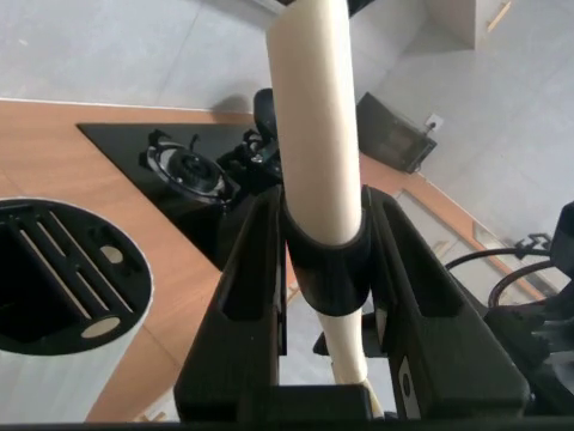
**Question:** farther from camera: the spot at (378, 73) or the black stove located at (195, 168)? Answer in a sentence.
**Answer:** Comparing how far the spot at (378, 73) and the black stove located at (195, 168) are from the camera, the farther is the spot at (378, 73).

**Question:** farther from camera: the spot at (433, 42) or the spot at (99, 120)? Answer in a sentence.
**Answer:** Comparing how far the spot at (433, 42) and the spot at (99, 120) are from the camera, the farther is the spot at (433, 42).

**Question:** farther from camera: the spot at (556, 47) or the spot at (97, 22)? Answer in a sentence.
**Answer:** Comparing how far the spot at (556, 47) and the spot at (97, 22) are from the camera, the farther is the spot at (556, 47).

**Question:** farther from camera: the spot at (140, 20) or the spot at (557, 167)? Answer in a sentence.
**Answer:** Comparing how far the spot at (140, 20) and the spot at (557, 167) are from the camera, the farther is the spot at (557, 167).

